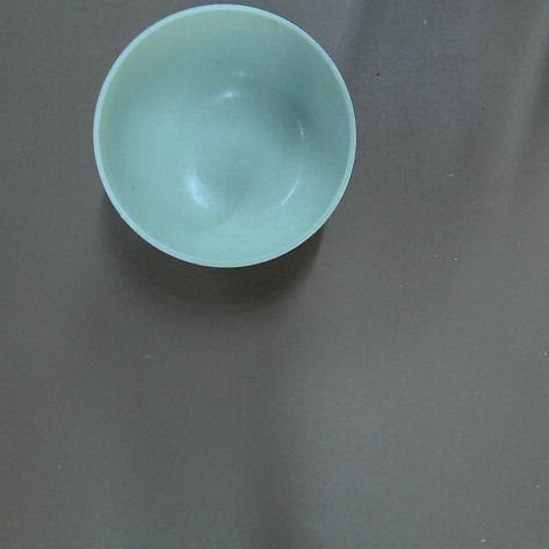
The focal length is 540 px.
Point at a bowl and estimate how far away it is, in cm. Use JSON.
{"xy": [225, 122], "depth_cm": 32.7}
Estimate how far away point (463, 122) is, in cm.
33.7
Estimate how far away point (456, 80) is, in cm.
33.6
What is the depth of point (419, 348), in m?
0.337
